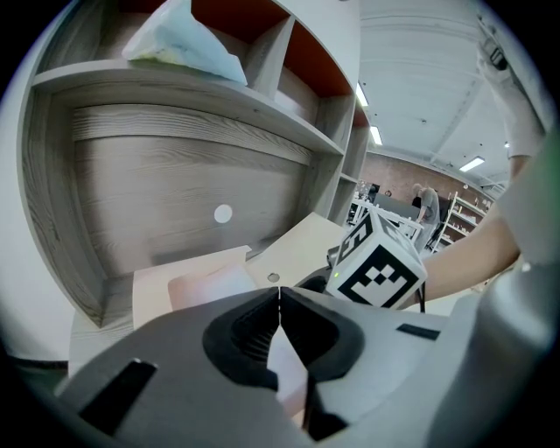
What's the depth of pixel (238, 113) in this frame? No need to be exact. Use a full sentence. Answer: Relative to the camera, pixel (238, 113) sits at a depth of 19 cm.
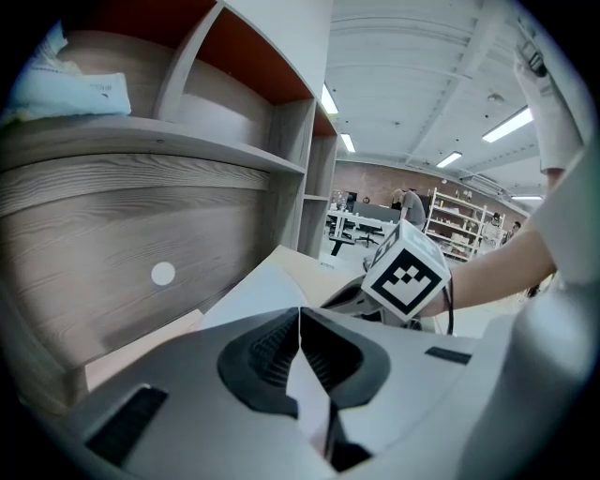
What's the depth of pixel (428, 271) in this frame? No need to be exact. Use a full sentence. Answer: Relative to the camera, pixel (428, 271) sits at a depth of 10 cm.
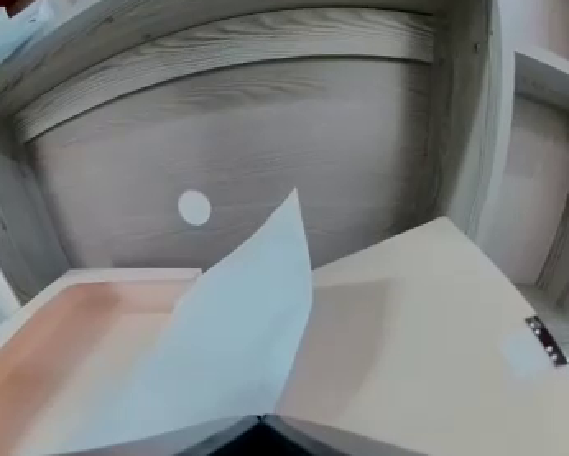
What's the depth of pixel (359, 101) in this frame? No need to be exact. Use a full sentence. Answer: Relative to the camera, pixel (359, 101) sits at a depth of 28 cm.
